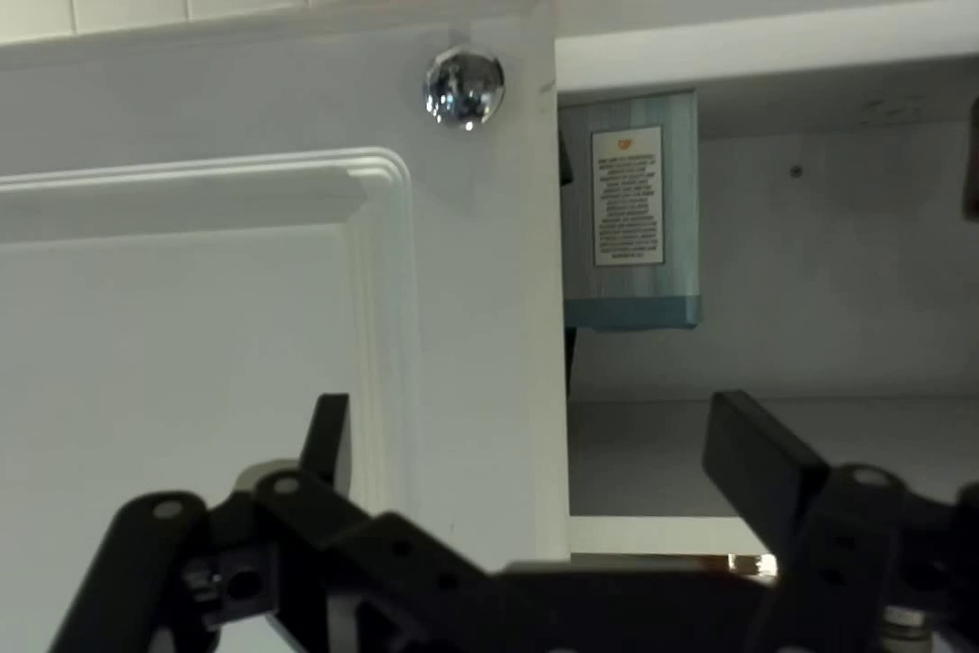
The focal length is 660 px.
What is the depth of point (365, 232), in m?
0.272
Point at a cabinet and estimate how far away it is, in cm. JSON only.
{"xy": [838, 308], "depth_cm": 53.3}
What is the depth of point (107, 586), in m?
0.090
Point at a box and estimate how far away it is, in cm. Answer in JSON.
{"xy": [629, 227], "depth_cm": 39.0}
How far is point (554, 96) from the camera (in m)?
0.261
